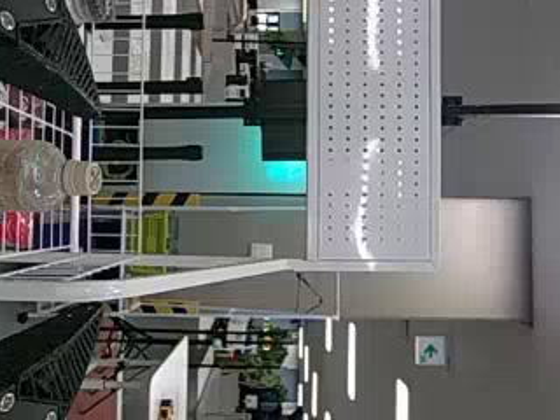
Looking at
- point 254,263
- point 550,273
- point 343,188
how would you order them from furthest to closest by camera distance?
point 550,273 → point 343,188 → point 254,263

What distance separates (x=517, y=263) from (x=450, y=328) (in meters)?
0.947

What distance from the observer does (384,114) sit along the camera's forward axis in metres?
0.566

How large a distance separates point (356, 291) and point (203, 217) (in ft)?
3.169

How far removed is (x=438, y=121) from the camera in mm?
572

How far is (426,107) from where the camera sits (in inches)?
22.55

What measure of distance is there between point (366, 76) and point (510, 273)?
82.40 inches

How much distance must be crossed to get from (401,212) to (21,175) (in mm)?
469

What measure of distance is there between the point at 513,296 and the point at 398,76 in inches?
82.78

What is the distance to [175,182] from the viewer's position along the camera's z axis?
224.1cm

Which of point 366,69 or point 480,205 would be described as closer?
point 366,69

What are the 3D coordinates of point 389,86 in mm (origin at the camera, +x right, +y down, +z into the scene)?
(159, -182, 570)

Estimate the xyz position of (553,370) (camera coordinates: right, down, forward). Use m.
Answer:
(1.361, 0.801, 2.001)

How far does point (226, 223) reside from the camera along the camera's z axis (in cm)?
218.7

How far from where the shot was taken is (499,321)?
8.000 ft

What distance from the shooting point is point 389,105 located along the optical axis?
568 millimetres

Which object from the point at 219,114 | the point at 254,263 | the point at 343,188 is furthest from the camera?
the point at 219,114

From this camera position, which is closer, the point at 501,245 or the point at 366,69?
the point at 366,69

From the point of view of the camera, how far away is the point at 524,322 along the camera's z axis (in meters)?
2.226

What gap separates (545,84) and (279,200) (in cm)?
164.8

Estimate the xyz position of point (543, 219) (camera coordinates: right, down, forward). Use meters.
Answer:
(1.418, 0.052, 2.158)

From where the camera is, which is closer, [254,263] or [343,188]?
[254,263]

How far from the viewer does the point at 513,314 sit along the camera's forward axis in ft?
7.249
